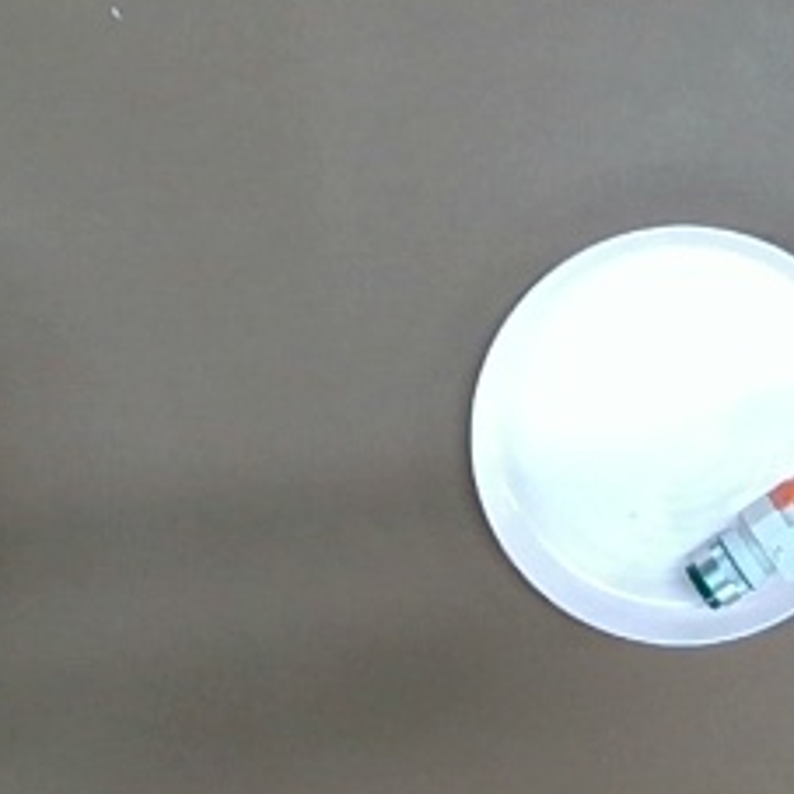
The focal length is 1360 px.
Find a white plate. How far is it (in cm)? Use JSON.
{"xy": [683, 365], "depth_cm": 60.2}
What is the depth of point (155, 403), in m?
0.615
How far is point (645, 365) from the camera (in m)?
0.603
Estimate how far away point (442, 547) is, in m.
0.618
